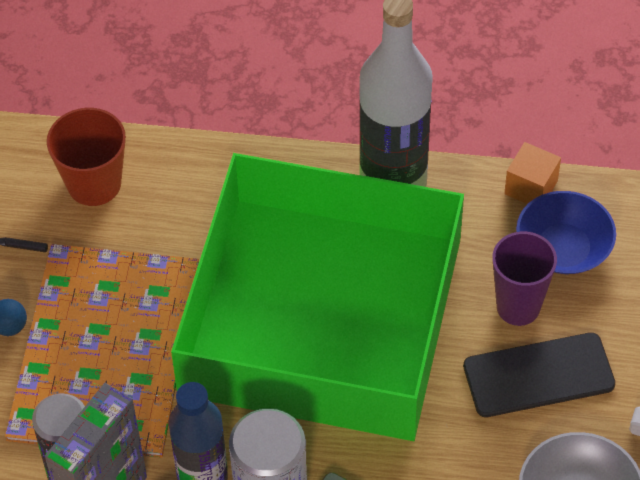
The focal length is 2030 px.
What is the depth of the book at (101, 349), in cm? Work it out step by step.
Real size ≈ 15.6 cm
Endpoints: (29, 336), (172, 362)
Size in the image = √((172 - 29)² + (362 - 336)²) = 145 px
Depth = focal length × real size / size in the image = 2030 × 15.6 / 145 = 218.4 cm
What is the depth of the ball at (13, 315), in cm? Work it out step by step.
Real size ≈ 3.6 cm
Endpoints: (13, 300), (13, 334)
Size in the image = 334 - 300 = 34 px
Depth = focal length × real size / size in the image = 2030 × 3.6 / 34 = 214.9 cm
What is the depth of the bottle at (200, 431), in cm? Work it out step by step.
Real size ≈ 5.1 cm
Endpoints: (170, 435), (222, 429)
Size in the image = √((222 - 170)² + (435 - 429)²) = 52 px
Depth = focal length × real size / size in the image = 2030 × 5.1 / 52 = 199.1 cm
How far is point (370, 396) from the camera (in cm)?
202.6
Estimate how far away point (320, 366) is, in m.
2.131
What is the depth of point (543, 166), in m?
2.220
